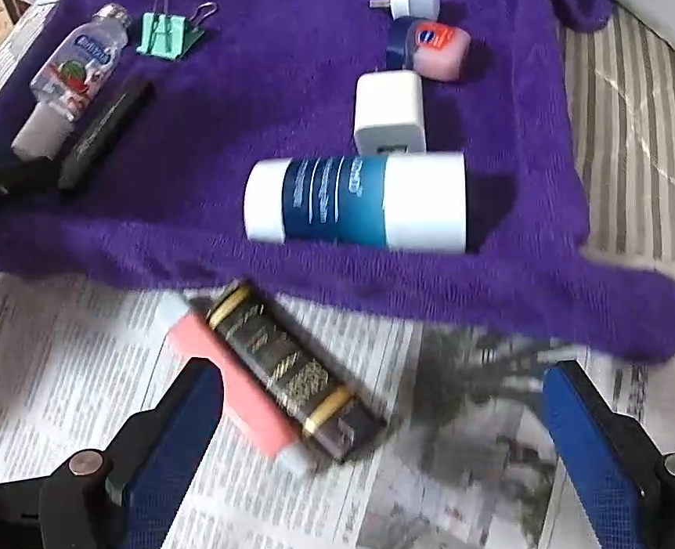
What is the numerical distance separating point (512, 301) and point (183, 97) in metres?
0.20

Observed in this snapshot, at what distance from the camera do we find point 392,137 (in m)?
0.18

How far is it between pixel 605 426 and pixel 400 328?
0.10 m

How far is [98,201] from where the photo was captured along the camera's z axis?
0.23 metres

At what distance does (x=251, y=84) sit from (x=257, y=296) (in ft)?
0.38

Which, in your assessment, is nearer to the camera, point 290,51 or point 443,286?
point 443,286

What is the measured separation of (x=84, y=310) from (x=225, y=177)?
0.09m

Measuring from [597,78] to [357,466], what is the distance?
0.672 ft

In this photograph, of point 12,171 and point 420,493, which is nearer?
point 420,493

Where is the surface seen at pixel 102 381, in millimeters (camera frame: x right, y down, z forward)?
(-105, 49, 192)

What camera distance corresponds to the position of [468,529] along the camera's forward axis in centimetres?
14.0

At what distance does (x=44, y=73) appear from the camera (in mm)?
232

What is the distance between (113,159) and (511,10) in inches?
8.67

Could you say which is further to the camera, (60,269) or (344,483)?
(60,269)

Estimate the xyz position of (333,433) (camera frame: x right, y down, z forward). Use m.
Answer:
(-0.002, 0.053, 0.155)

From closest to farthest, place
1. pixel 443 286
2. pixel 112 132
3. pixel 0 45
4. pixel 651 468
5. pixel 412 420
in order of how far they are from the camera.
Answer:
pixel 651 468
pixel 443 286
pixel 412 420
pixel 112 132
pixel 0 45

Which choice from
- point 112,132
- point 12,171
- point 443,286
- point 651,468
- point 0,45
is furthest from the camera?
point 0,45

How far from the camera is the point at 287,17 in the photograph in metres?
0.25

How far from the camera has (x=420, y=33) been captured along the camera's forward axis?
195 millimetres

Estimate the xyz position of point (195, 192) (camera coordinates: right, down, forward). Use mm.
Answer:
(-66, -37, 213)

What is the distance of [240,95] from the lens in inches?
9.09

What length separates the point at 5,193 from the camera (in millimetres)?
202

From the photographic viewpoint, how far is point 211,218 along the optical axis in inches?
8.04
